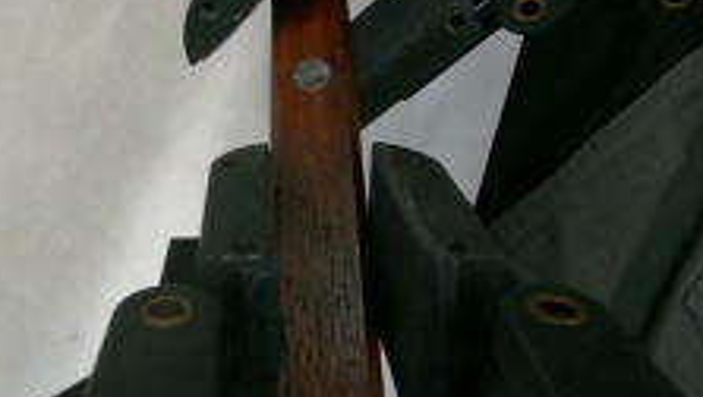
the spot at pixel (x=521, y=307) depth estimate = 3 inches
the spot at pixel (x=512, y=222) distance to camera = 11 inches
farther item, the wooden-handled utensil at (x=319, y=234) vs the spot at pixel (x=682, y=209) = The spot at pixel (x=682, y=209)
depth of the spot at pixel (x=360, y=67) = 5 inches
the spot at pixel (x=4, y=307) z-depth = 6 inches
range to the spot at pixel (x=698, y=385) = 11 inches
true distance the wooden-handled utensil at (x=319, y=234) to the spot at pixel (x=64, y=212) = 4 inches
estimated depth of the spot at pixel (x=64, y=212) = 6 inches
